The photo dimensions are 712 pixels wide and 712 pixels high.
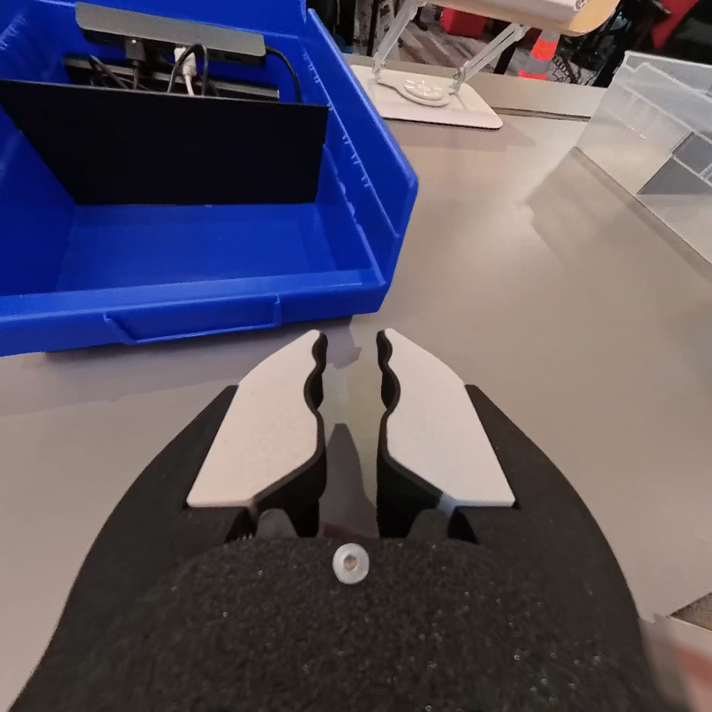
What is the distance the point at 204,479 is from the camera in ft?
0.217

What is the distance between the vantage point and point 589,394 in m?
0.219

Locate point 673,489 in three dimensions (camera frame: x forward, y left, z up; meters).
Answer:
(0.190, -0.202, -0.085)

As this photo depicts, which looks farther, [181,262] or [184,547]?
[181,262]

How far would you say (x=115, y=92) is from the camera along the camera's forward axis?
0.179 m

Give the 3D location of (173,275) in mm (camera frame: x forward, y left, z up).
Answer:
(211, 129, 57)

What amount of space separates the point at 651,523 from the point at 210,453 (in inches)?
9.71

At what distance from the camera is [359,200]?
189mm

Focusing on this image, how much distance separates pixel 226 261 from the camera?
22.6 centimetres

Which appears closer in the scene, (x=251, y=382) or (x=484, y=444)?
(x=484, y=444)

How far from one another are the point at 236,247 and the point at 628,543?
320 millimetres

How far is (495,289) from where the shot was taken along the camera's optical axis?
0.262 m

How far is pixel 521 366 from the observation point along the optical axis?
22.2cm

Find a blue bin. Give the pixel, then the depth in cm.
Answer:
(184, 308), 14.6 cm

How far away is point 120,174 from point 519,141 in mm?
501

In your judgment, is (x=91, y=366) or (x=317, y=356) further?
(x=91, y=366)

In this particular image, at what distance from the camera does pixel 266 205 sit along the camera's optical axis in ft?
0.873

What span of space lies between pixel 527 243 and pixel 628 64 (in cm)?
32.9
